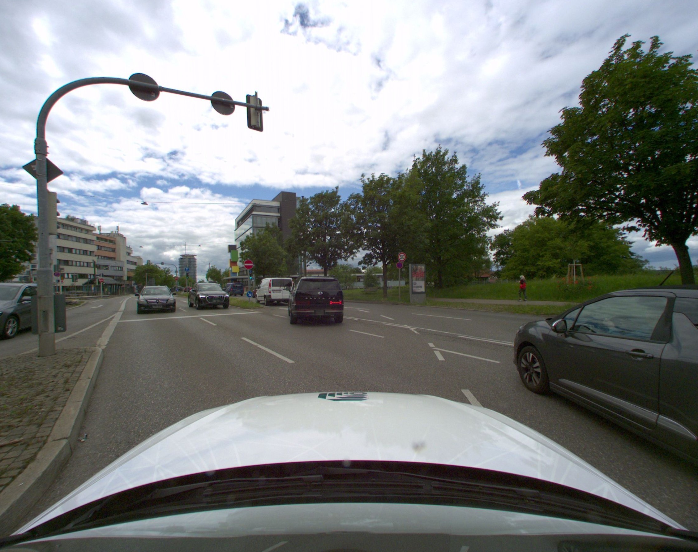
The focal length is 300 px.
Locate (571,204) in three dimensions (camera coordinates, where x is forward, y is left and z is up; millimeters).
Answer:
(12388, -8914, 2813)

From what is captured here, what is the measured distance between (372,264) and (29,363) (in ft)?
70.6

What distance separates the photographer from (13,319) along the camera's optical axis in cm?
806

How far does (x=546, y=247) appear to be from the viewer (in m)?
47.6

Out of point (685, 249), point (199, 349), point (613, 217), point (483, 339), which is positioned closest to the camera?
point (199, 349)

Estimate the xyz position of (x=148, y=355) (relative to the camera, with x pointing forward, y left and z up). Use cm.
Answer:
(608, 419, -162)

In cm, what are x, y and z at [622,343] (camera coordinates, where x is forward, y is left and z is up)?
(286, -252, -62)

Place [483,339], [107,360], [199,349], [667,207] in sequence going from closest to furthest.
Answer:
[107,360] → [199,349] → [483,339] → [667,207]

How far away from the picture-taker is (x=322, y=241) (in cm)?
2631

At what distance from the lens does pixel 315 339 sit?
766 centimetres

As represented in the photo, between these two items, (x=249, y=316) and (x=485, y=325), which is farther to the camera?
(x=249, y=316)

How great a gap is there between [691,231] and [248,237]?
134 ft

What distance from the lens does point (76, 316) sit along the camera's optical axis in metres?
14.3

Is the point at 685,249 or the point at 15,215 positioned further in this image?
the point at 15,215

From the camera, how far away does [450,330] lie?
9.18m

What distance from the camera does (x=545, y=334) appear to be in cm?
382

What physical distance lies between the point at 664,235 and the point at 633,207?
1.35 meters

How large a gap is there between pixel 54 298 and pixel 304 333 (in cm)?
551

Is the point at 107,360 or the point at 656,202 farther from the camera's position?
the point at 656,202

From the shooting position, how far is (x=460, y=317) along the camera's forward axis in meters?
12.5

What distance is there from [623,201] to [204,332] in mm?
15098

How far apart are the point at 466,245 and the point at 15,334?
29.9 meters

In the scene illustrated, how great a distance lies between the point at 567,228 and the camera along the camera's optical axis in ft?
47.7
